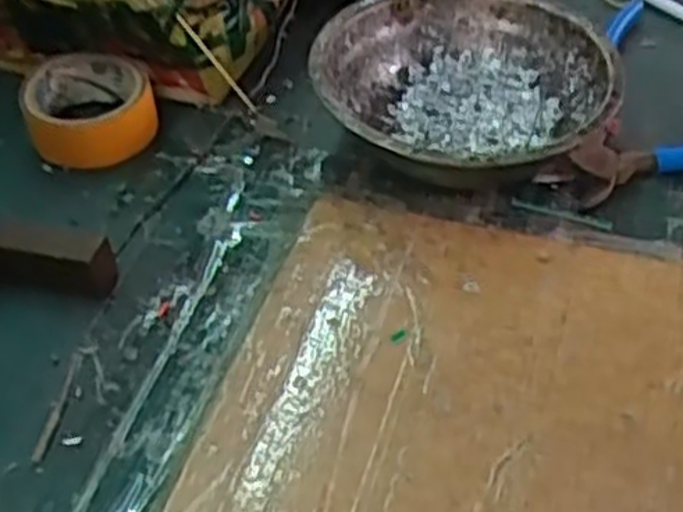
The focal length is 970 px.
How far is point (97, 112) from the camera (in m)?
0.41
